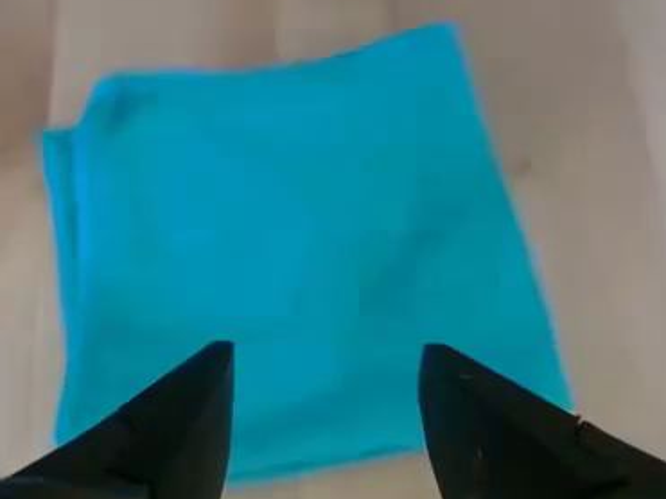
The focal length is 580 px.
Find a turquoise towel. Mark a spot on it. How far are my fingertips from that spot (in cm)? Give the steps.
Where the fingertips would meet: at (331, 372), depth ~ 11.0 cm
Turquoise towel: at (286, 219), depth ~ 21.0 cm
Forward = object depth - fingertip depth = 21.0 - 11.0 = 10.0 cm
Right of the fingertips ~ -0.7 cm
Down from the fingertips ~ -3.7 cm
Total distance = sqrt(forward**2 + right**2 + down**2) = sqrt(10.0**2 + (-0.7)**2 + (-3.7)**2) = 10.7 cm
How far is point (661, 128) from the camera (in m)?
0.222
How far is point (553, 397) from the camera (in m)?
0.189
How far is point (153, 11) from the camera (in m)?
0.246
